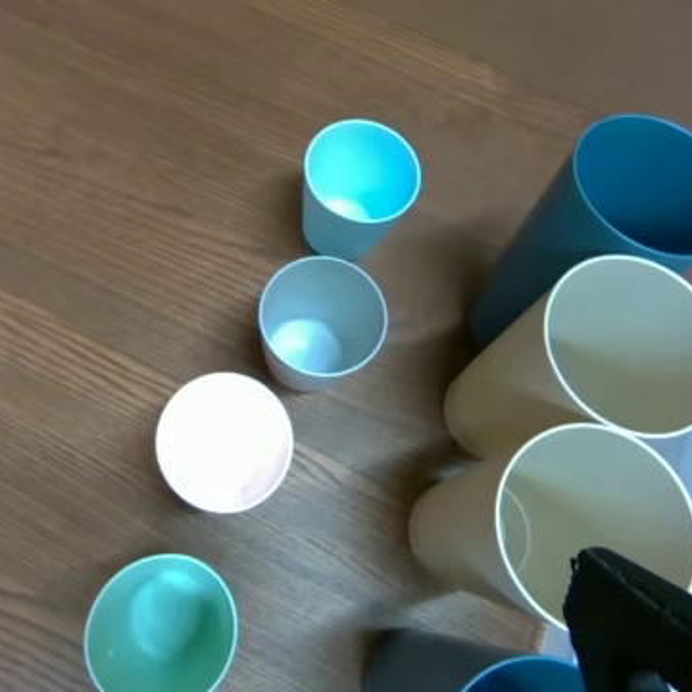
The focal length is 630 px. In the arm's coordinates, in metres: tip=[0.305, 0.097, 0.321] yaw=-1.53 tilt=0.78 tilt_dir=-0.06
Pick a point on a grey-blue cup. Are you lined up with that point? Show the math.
Grey-blue cup: at (323, 314)
Spot straight below the gripper: (217, 557)
Gap right in the picture: about 0.069 m
Gap up in the picture: about 0.163 m
Picture right, in the arm's axes = (cos(yaw), sin(yaw)) = (cos(-1.53), sin(-1.53)) = (0.041, -0.999)
Picture up, in the arm's axes = (-sin(yaw), cos(yaw)) = (0.999, 0.041)
Move = gap right * picture right + gap up * picture up = 0.069 * (0.041, -0.999) + 0.163 * (0.999, 0.041) = (0.166, -0.062) m
New position = tip + move = (0.305, 0.097) + (0.166, -0.062) = (0.471, 0.035) m
Distance to move = sqrt(0.166^2 + (-0.062)^2) = 0.177 m
Lined up (within 0.02 m)? 0.177 >= 0.02, so no
